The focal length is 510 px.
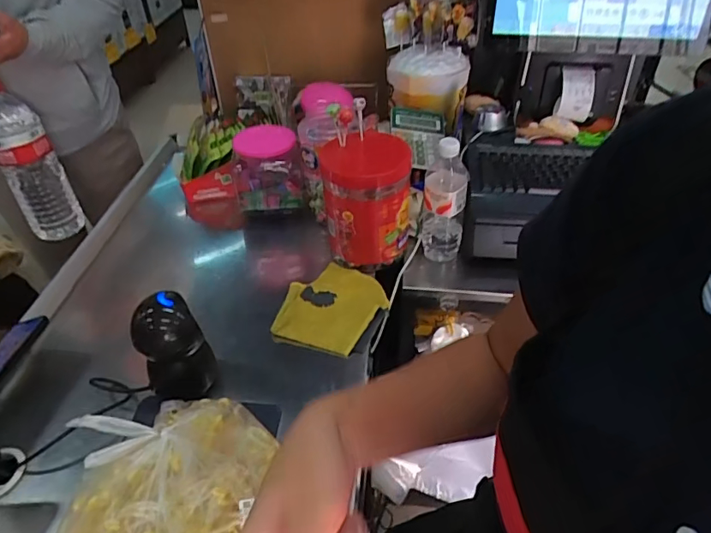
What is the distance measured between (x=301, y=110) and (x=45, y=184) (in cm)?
56.0

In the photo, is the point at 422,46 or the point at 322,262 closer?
the point at 422,46

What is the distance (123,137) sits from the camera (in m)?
1.261

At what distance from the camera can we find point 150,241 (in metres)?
1.293

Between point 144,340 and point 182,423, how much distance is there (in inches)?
6.04

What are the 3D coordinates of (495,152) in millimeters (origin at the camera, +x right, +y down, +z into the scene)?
(255, -206, 923)

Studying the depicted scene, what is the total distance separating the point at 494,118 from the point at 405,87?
7.26 inches

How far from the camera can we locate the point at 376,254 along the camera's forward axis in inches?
34.94

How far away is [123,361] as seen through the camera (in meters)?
1.345

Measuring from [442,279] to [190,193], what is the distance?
1.807 feet

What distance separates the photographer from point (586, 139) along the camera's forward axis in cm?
96.2

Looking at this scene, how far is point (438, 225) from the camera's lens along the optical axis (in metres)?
0.891

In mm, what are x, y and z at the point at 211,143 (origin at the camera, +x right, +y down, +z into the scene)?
(-307, -262, 1081)

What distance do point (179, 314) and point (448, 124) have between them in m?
0.651

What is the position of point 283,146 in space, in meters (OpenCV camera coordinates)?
(-0.147, -0.242, 1.028)

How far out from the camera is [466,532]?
39.7 cm

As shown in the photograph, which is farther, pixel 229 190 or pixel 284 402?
pixel 229 190

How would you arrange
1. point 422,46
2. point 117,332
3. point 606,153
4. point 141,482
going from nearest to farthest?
point 606,153
point 141,482
point 422,46
point 117,332

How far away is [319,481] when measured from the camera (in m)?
0.287

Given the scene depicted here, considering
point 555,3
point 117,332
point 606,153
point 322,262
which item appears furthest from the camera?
point 117,332

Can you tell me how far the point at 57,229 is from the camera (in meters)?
1.122

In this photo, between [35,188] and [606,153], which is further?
[35,188]

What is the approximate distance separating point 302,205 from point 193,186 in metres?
0.234
